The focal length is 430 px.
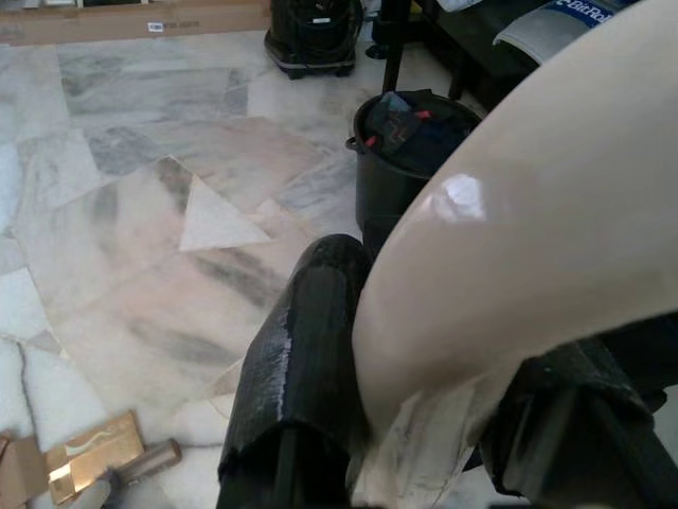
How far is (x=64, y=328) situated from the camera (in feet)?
2.84

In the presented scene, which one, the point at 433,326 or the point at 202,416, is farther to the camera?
the point at 202,416

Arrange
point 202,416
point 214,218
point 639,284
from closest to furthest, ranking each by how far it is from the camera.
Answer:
point 639,284 < point 202,416 < point 214,218

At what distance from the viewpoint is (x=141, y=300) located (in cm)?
91.3

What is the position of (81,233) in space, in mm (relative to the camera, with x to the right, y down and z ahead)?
(-611, -31, 1011)

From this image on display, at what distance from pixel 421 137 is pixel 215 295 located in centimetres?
54.8

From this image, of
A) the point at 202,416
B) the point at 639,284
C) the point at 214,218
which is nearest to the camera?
the point at 639,284

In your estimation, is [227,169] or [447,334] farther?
[227,169]

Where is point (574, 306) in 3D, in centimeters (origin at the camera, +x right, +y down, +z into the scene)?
(4.0, 1.0, 7.3)

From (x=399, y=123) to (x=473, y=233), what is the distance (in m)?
0.86

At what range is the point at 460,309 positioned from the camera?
0.260 feet

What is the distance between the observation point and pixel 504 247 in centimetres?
7.3

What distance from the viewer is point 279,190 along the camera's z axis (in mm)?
1143

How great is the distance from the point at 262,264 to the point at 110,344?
34.5cm

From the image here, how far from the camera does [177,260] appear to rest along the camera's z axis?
984mm

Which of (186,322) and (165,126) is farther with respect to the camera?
(165,126)

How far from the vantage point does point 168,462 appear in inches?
27.79

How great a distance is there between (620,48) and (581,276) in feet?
0.11

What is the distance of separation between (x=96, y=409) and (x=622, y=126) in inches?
36.00

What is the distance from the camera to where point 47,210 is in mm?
1048

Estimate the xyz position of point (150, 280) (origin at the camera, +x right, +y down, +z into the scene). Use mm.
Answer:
(-417, 73, 946)

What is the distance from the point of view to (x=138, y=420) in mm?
768
